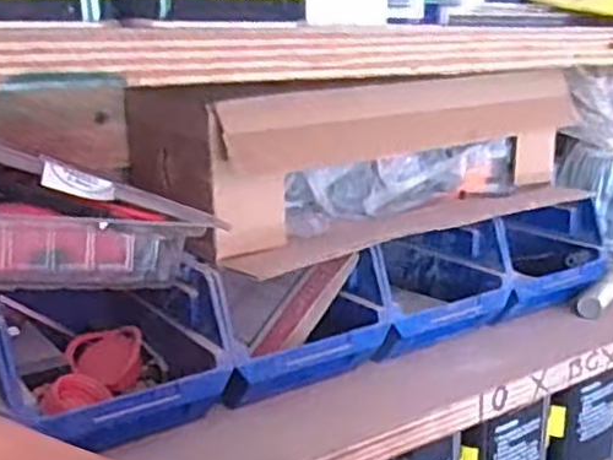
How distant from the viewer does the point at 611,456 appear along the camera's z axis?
1.904ft

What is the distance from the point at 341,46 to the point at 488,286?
234 mm

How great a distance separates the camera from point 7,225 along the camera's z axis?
0.36 meters

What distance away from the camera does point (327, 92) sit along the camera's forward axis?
0.45m

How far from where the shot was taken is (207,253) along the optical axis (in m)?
0.41

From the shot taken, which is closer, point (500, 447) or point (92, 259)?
point (92, 259)

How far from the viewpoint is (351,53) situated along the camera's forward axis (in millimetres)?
325

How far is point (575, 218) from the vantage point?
1.783ft

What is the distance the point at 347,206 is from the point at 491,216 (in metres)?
0.09

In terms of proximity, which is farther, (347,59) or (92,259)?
(92,259)

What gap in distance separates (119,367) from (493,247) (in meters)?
0.24

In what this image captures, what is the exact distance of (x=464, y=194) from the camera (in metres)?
0.52

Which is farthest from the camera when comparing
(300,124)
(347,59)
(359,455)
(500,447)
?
(500,447)

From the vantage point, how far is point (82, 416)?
339 millimetres

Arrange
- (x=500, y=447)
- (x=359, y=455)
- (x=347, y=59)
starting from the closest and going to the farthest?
(x=347, y=59)
(x=359, y=455)
(x=500, y=447)

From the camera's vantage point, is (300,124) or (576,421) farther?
(576,421)

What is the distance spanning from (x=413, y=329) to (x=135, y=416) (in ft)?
0.55

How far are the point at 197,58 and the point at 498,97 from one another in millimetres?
263

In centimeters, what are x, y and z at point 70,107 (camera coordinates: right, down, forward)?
(-13.7, -7.0, 46.4)

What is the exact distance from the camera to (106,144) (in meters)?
0.48

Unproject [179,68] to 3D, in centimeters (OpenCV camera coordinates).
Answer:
(-4.5, -5.8, 28.5)

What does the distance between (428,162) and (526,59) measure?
5.05 inches

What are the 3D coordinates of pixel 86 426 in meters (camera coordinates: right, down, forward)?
(-0.098, 0.088, 0.341)
